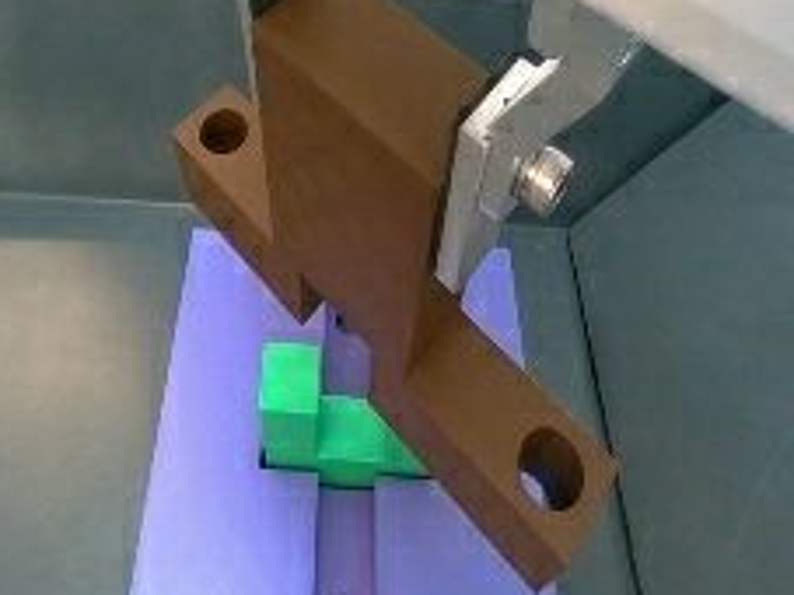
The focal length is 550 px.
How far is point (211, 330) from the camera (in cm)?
35.7
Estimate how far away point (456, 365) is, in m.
0.176
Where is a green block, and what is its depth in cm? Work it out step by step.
Location: (292, 372)
Endpoints: (260, 406), (316, 406)
Apparent size = 316 − 260 = 56 px
Real size ≈ 2.8 cm
Depth = focal length × real size ÷ apparent size = 550 × 2.8 ÷ 56 = 27.5 cm
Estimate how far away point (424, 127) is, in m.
0.123
